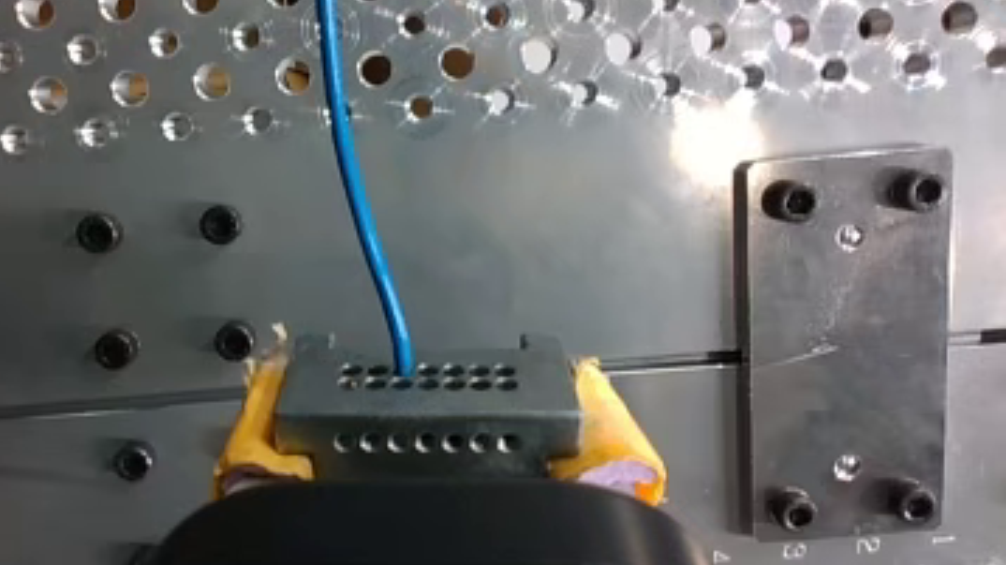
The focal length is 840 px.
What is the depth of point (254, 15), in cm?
20.4
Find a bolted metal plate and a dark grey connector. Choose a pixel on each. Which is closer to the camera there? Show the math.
Bolted metal plate: pixel (838, 338), depth ≈ 21.3 cm
Dark grey connector: pixel (428, 389), depth ≈ 11.6 cm
Compare the depths: 11.6 < 21.3
Answer: dark grey connector
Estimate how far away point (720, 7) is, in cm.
20.3
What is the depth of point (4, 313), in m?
0.218
